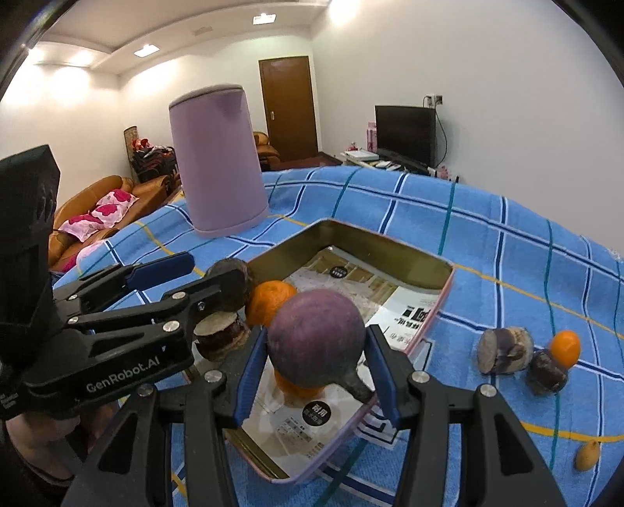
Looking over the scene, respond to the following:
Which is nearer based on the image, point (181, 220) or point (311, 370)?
point (311, 370)

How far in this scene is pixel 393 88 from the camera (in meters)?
1.622

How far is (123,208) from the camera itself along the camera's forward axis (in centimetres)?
190.6

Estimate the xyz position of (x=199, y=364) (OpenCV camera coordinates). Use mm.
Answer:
(-93, 78, 167)

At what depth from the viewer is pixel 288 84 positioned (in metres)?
3.253

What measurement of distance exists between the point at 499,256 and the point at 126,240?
57.7 cm

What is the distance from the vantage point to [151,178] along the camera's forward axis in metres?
2.964

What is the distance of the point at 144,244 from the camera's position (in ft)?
1.118

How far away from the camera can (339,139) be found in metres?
3.126

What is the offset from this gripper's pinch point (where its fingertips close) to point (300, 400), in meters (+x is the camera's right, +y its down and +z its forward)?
(-0.011, 0.054, 0.017)

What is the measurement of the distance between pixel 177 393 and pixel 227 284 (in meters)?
0.079

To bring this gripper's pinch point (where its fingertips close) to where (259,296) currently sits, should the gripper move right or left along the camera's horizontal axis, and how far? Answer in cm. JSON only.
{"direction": "left", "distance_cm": 4.5}

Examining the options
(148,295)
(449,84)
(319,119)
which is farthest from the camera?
(319,119)

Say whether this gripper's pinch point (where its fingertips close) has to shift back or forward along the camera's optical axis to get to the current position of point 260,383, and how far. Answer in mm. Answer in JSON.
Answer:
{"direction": "forward", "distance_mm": 29}

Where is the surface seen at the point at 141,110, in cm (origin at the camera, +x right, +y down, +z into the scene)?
(-305.1, -277.3, 265.7)

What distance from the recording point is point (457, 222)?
0.862ft

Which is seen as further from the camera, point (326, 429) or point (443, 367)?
point (443, 367)

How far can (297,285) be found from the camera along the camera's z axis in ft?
0.796

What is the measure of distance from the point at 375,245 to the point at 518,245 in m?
0.195

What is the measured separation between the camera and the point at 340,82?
8.199ft

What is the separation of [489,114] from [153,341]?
64.23 inches

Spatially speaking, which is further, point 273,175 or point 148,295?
point 273,175

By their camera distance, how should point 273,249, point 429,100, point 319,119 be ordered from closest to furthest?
point 273,249, point 429,100, point 319,119

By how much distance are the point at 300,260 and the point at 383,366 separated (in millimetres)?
187

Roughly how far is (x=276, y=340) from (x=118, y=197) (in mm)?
3033

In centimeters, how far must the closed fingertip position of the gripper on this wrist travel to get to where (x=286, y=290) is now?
6.6

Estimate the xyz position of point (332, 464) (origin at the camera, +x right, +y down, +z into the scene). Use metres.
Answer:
(0.011, 0.119, 0.109)
